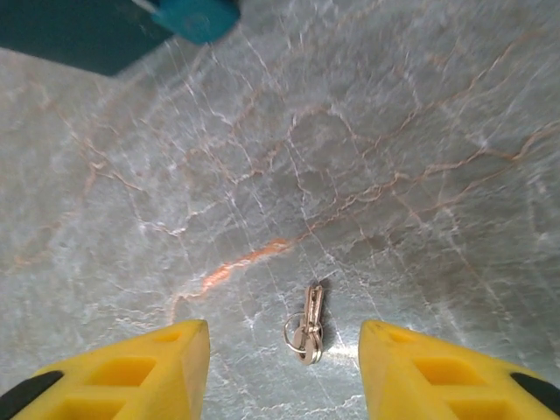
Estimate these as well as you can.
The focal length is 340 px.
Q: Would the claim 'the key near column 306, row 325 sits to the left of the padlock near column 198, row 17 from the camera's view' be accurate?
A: No
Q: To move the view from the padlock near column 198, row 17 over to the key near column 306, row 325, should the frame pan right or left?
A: Right
